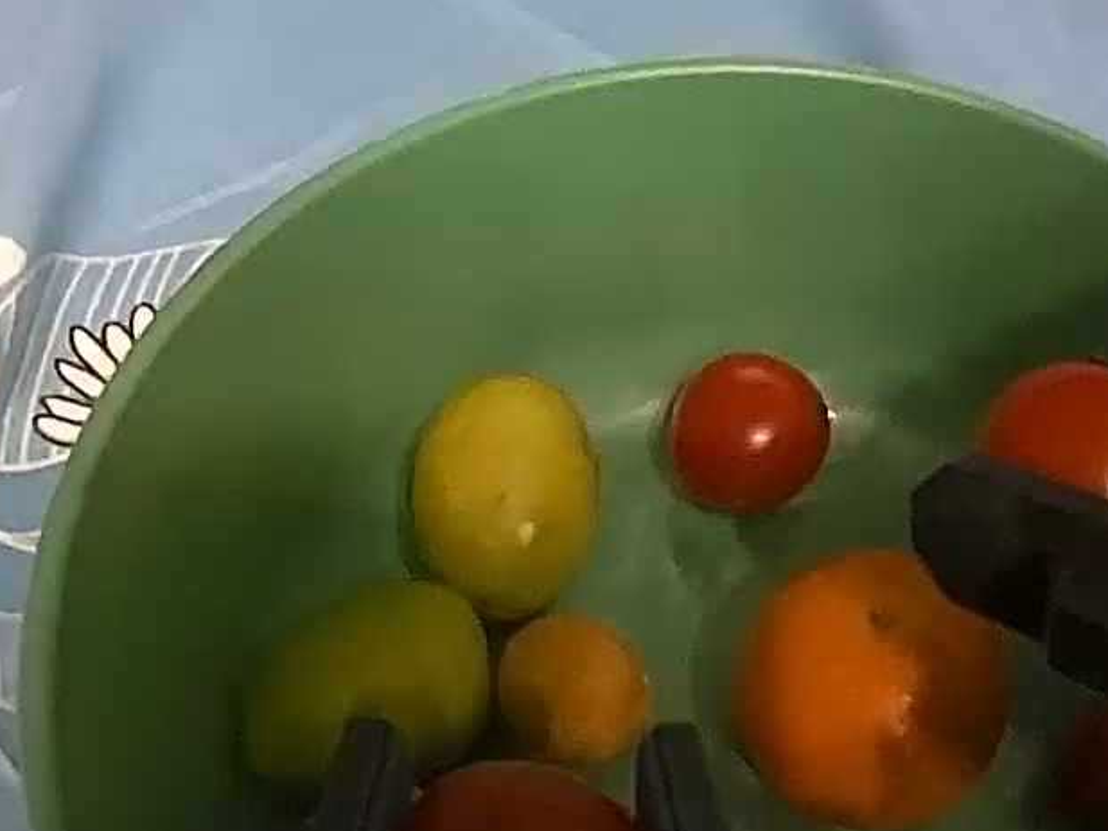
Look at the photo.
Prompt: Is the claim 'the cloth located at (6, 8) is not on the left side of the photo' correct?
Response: no

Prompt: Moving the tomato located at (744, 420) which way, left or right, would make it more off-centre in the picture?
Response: right

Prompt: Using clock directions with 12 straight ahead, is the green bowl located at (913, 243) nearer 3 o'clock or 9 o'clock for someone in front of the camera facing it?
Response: 9 o'clock

